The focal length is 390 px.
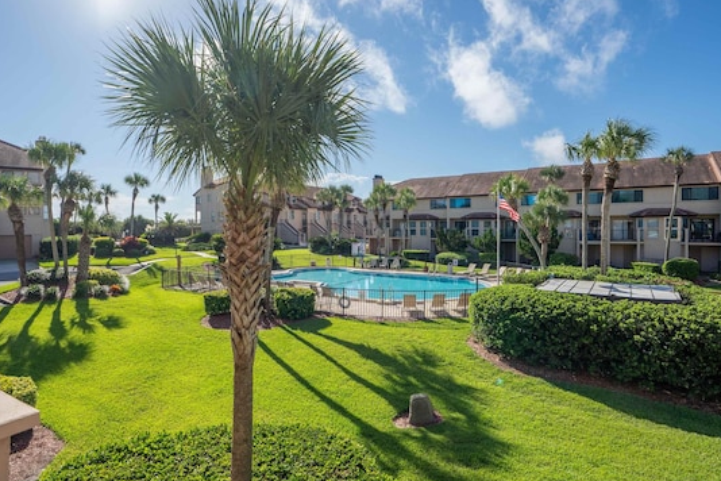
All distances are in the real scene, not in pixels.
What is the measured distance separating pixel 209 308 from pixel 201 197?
149 ft

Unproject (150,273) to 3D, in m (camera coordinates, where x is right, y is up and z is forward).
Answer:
(-14.39, -2.22, 27.28)

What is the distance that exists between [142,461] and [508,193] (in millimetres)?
29562

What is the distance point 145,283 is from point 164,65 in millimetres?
24333

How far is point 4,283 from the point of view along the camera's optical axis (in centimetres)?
2371

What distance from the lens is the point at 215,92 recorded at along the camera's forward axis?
4285 millimetres

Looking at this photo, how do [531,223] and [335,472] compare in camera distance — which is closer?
[335,472]

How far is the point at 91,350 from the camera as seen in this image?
1251 cm

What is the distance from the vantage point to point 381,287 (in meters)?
29.9

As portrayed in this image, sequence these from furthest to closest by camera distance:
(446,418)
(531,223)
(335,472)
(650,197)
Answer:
(650,197), (531,223), (446,418), (335,472)

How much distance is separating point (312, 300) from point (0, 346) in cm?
1028

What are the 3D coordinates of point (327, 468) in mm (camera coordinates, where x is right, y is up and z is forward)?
(-421, -2876, 5158)

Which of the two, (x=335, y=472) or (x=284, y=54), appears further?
(x=335, y=472)

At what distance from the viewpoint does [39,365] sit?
1120cm

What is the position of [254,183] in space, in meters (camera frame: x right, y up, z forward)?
(-1.23, 0.67, 4.57)

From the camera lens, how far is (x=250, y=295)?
4.49 metres

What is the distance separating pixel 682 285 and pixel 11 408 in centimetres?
1847

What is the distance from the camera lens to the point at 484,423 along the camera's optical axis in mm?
8337

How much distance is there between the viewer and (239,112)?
4209 millimetres

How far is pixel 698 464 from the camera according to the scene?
22.9ft

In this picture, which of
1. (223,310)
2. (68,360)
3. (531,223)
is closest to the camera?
(68,360)

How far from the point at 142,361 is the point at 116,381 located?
138 centimetres

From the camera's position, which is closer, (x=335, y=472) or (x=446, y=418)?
(x=335, y=472)
